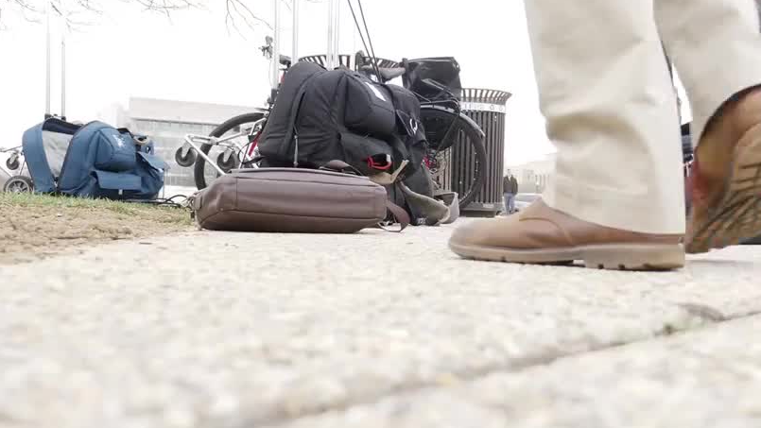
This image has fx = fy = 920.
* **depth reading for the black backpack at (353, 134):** 230 cm.
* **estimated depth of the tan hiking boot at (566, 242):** 99 cm.
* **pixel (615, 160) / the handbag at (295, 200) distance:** 90 cm.
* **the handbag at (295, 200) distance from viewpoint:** 173 cm.
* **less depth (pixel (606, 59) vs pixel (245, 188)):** Pixel (606, 59).
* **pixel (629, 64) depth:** 97 cm.
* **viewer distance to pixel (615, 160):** 97 cm.
